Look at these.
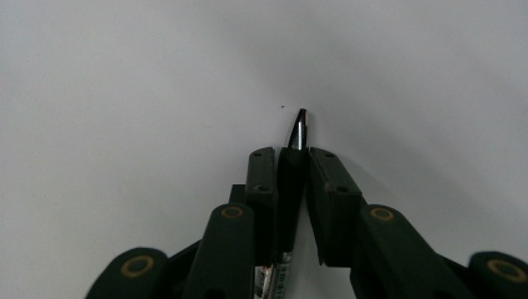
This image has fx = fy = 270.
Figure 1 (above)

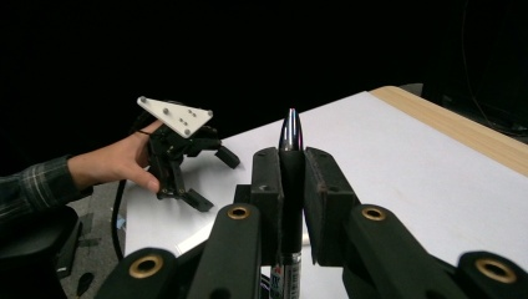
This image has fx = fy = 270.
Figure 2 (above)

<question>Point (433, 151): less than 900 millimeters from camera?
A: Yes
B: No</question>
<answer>A</answer>
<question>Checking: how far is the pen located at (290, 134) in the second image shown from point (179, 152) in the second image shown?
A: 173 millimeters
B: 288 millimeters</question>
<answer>B</answer>
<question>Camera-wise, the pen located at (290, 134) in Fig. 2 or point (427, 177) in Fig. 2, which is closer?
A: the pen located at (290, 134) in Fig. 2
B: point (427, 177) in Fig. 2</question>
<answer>A</answer>
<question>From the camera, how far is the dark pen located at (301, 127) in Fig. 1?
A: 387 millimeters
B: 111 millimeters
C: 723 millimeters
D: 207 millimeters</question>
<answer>B</answer>
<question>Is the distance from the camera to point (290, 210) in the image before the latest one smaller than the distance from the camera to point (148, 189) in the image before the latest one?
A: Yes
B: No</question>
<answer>A</answer>
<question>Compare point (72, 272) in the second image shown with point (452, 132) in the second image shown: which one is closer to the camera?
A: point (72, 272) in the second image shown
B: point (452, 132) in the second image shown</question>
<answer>B</answer>
